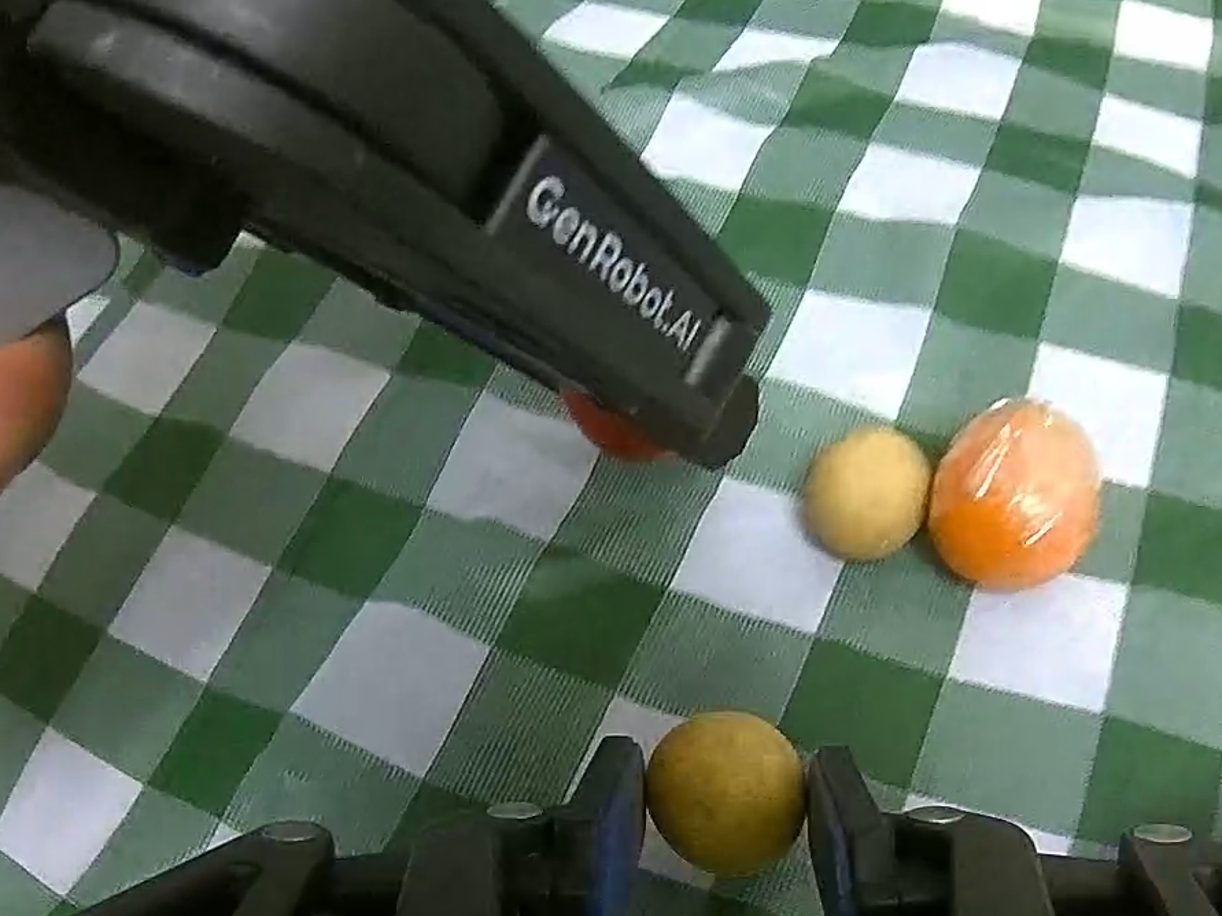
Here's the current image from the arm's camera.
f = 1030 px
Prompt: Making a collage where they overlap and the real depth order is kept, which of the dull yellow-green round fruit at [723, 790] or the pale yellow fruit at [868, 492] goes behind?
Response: The pale yellow fruit.

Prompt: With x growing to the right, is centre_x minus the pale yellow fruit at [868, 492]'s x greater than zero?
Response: No.

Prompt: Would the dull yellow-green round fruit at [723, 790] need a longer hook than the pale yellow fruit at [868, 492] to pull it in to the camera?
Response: No.

